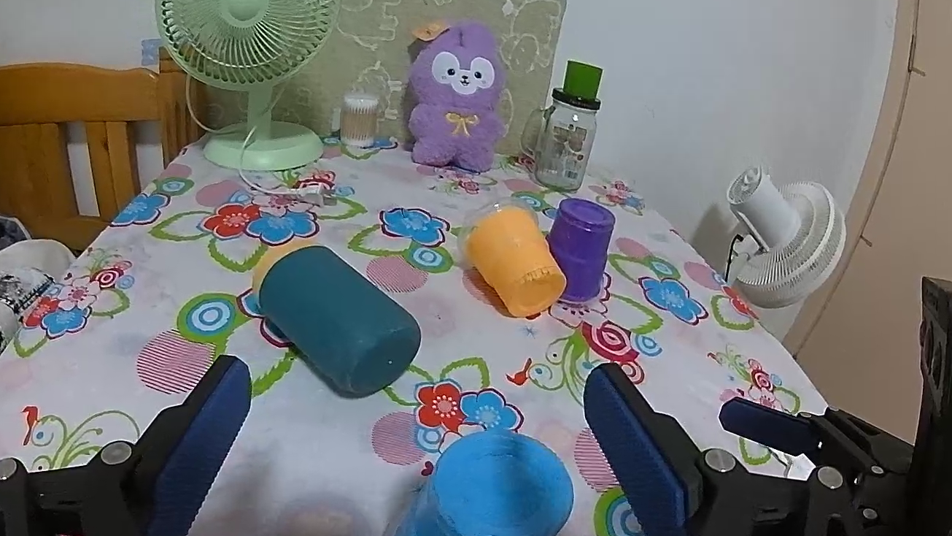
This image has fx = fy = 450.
Hey, can you tell me if the orange cup near column 505, row 245 is wider than 0.04 m? yes
Is the white fan sitting left or right of the light blue cup near column 476, row 532 in the photo? right
where is the green lid near column 582, row 77 relative to the white fan near column 793, row 245 in camera left/right, up/down, forward/back terms? left 0.493 m / up 0.237 m / back 0.069 m
